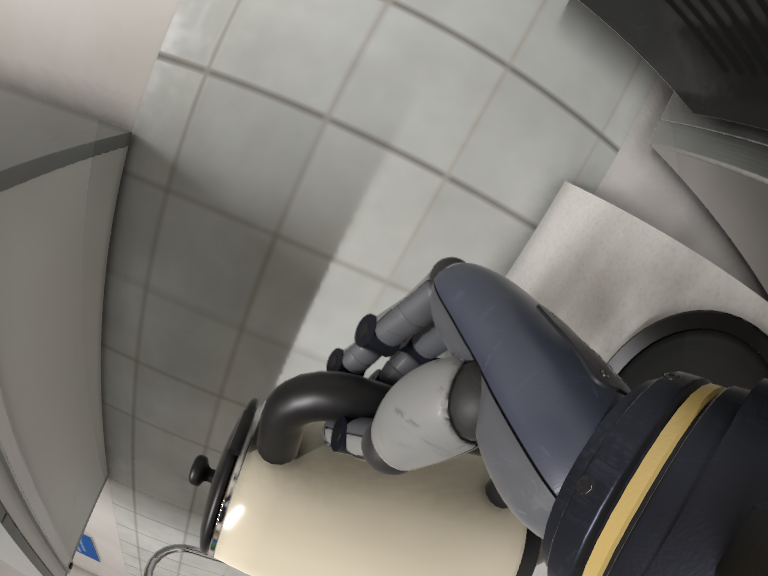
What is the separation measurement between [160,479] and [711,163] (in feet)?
3.513

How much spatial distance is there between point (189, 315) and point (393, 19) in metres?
0.454

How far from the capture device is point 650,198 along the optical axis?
0.451 metres

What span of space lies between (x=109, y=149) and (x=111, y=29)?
0.524 ft

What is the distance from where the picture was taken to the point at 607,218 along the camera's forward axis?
1.124ft

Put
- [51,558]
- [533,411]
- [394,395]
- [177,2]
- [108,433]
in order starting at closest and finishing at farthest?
[533,411] < [394,395] < [177,2] < [51,558] < [108,433]

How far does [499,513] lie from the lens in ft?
0.661

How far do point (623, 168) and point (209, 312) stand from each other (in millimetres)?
595

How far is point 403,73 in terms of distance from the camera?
1.213ft

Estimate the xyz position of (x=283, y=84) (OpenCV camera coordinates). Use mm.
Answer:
(-109, -220, 366)

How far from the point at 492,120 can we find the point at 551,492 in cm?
41.6

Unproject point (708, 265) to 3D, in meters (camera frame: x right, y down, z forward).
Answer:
(0.242, -0.017, 0.215)

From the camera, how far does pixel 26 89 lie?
0.313 meters

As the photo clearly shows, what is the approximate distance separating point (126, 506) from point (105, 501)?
3.08 inches

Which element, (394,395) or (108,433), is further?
(108,433)

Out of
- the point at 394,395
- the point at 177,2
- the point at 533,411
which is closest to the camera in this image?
the point at 533,411

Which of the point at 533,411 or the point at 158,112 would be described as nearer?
the point at 533,411

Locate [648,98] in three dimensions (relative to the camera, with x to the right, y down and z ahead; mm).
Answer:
(352, -252, 384)

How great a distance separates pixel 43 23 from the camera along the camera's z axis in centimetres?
27.6

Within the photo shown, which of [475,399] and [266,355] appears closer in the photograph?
[475,399]

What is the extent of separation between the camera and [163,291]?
470 mm

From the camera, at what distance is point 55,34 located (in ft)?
0.948

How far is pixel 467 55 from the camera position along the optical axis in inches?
14.26
